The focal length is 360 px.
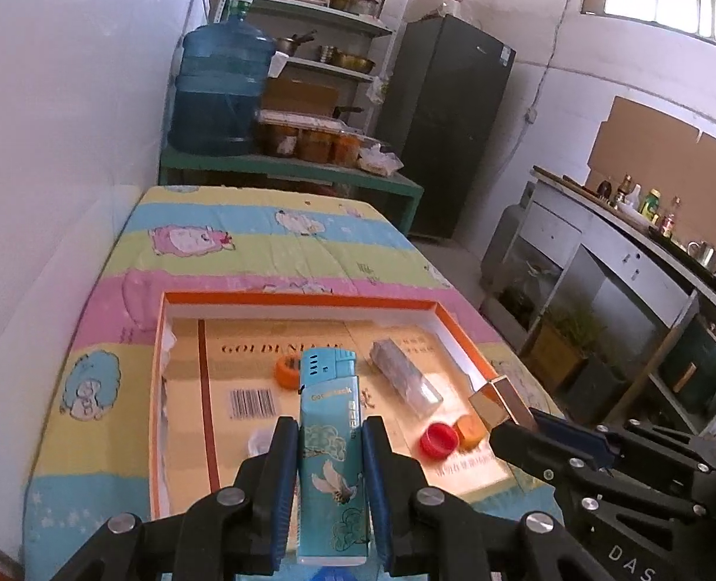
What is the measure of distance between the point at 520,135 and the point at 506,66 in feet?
1.548

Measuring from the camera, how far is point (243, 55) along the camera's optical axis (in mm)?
785

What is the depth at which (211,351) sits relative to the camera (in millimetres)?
286

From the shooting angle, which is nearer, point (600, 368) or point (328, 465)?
point (328, 465)

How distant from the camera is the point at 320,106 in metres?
1.067

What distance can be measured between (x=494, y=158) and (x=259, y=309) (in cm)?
237.2

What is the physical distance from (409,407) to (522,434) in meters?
0.159

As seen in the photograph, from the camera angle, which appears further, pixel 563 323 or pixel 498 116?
pixel 498 116

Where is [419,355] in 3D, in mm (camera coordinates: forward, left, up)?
(368, -64, -67)

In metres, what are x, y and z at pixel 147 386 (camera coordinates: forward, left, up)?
(0.237, 0.162, -0.070)

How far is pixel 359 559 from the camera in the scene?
0.286 feet

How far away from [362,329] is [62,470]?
0.307 m

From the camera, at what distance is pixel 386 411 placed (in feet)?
0.933

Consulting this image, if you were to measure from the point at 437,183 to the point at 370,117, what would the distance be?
0.592 m

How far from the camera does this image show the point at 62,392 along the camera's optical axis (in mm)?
202

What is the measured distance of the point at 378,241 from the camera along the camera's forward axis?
0.635 metres

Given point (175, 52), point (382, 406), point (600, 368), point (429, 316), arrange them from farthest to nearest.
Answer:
1. point (600, 368)
2. point (175, 52)
3. point (429, 316)
4. point (382, 406)

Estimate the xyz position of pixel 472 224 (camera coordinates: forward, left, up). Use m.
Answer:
(2.454, -0.809, 0.480)

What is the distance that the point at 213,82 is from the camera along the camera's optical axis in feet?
2.653

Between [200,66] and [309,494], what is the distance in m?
1.021

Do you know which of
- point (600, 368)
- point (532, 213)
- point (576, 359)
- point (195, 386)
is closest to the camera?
point (195, 386)

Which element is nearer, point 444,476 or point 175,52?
point 444,476

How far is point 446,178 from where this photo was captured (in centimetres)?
220.6
